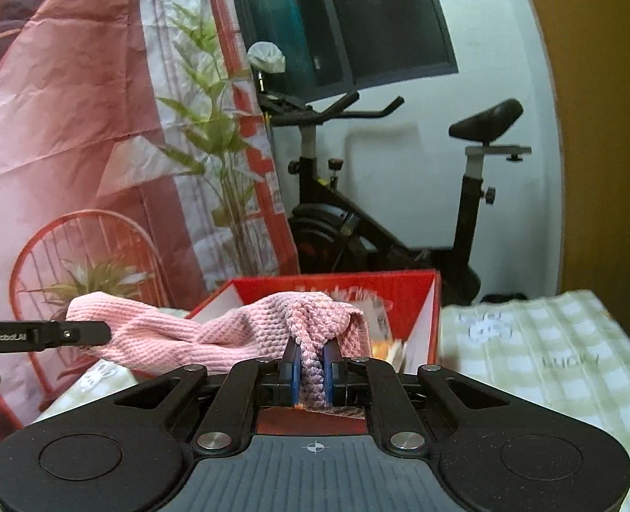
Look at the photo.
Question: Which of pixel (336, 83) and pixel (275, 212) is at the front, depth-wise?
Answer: Pixel (275, 212) is the nearer one.

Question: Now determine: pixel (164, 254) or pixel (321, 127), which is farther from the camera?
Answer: Pixel (321, 127) lies farther out.

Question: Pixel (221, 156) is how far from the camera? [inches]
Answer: 36.3 inches or so.

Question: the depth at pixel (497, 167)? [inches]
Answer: About 41.3 inches.

